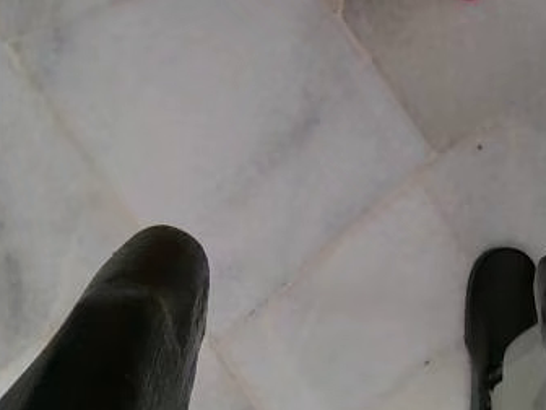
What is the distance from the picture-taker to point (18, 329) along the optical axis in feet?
2.23

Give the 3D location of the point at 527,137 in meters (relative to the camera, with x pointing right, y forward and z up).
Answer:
(0.240, 0.607, 0.064)

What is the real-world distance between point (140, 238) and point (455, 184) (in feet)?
1.81

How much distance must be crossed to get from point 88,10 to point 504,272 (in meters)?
0.48

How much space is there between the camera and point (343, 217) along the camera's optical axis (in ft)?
2.07

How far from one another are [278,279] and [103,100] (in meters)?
0.25

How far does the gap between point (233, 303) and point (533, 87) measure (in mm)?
354

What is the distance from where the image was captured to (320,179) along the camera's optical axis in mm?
636

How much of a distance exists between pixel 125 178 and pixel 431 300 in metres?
0.32

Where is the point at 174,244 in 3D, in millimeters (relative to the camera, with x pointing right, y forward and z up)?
(-14, 97, -6)

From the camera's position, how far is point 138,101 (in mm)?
670

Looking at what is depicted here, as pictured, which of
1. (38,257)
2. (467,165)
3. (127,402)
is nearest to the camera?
(127,402)

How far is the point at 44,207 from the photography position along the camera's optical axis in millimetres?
681

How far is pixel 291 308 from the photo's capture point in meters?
0.63

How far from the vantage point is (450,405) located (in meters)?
0.60

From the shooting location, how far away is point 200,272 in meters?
0.10

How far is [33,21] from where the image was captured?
693mm

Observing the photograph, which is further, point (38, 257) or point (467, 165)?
point (38, 257)

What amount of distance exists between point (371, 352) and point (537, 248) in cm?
18.5

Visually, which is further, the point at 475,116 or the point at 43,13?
the point at 43,13

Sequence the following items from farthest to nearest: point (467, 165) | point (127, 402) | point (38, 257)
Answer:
point (38, 257) → point (467, 165) → point (127, 402)

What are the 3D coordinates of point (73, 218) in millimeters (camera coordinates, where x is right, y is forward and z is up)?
(-199, 675, -15)

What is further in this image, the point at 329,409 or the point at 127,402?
the point at 329,409
